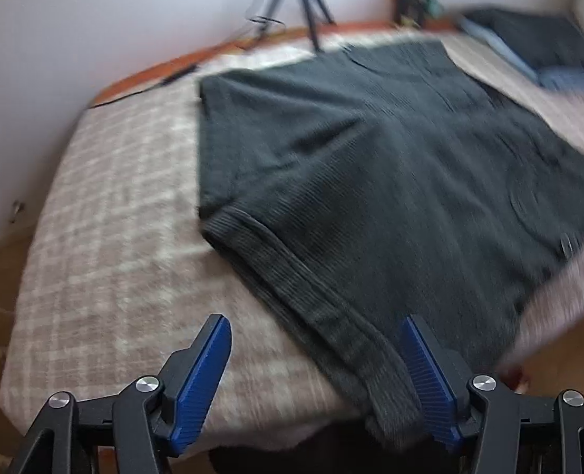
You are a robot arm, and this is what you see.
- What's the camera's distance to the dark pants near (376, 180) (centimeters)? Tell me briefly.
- Looking through the camera, the dark pants near (376, 180) is about 25.8 centimeters away.
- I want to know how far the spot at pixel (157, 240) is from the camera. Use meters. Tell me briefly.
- Along the camera's viewing axis, the spot at pixel (157, 240) is 0.291 meters out.
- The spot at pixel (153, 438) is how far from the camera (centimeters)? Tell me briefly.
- In camera coordinates, the spot at pixel (153, 438) has a depth of 5.8 centimeters.
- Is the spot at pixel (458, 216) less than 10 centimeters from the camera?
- no
